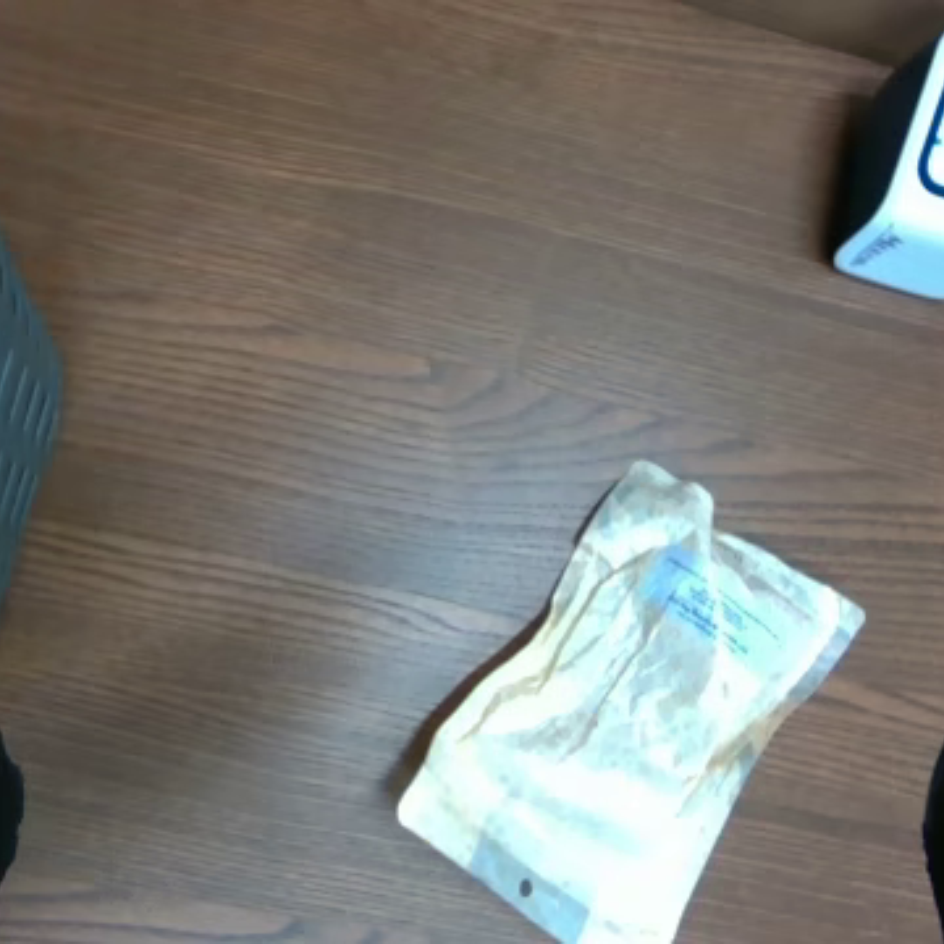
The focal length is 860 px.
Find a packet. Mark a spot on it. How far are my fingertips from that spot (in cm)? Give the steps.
Where the fingertips would meet: pixel (425, 776), depth ≈ 9.5 cm
Packet: pixel (591, 761), depth ≈ 41.4 cm
Ahead = object depth - fingertip depth = 41.4 - 9.5 = 31.9 cm
Right of the fingertips ≈ 7.7 cm
Down from the fingertips ≈ 10.6 cm
Straight-line distance = √(ahead² + right² + down²) = √(31.9² + 7.7² + 10.6²) = 34.5 cm
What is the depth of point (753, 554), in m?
0.45
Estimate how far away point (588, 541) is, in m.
0.45
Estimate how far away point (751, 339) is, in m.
0.48
